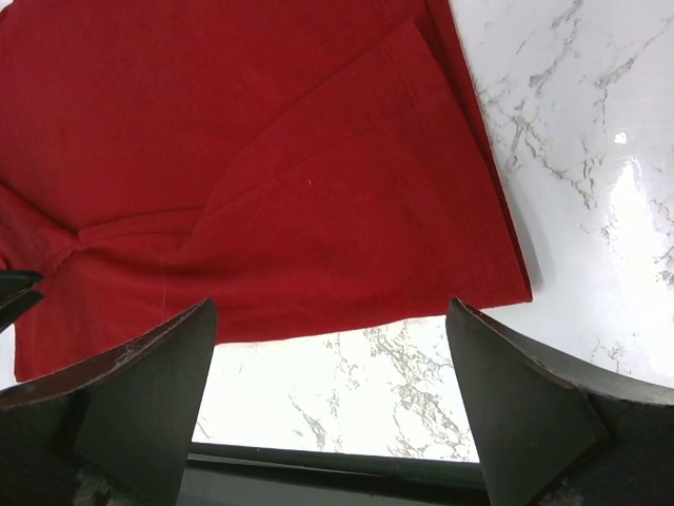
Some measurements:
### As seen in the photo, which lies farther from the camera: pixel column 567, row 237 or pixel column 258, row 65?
Depth comparison of pixel column 567, row 237 and pixel column 258, row 65: the farther is pixel column 258, row 65.

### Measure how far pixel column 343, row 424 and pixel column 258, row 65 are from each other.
Measured point to point, pixel column 343, row 424 and pixel column 258, row 65 are 26.0 centimeters apart.

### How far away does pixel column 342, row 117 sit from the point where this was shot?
Pixel column 342, row 117 has a depth from the camera of 23.8 centimeters.

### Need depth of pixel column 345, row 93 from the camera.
The distance from the camera to pixel column 345, row 93 is 23.3 centimeters.

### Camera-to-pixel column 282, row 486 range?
The camera is separated from pixel column 282, row 486 by 37.1 centimeters.

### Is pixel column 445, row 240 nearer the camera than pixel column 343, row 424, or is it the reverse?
Of pixel column 445, row 240 and pixel column 343, row 424, the one in front from the camera's view is pixel column 445, row 240.

